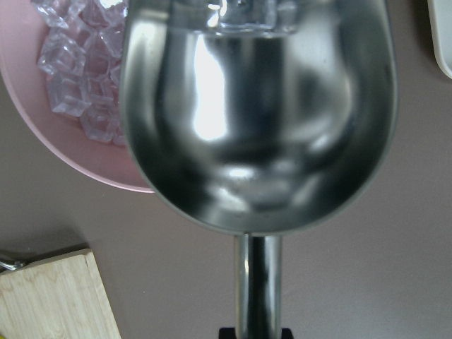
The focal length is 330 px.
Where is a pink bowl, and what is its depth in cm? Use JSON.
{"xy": [109, 164], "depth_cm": 22.4}
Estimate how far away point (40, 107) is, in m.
0.212
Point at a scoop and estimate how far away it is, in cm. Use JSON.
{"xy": [258, 120], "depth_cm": 12.6}
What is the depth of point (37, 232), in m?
0.306
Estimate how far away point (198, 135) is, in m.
0.127
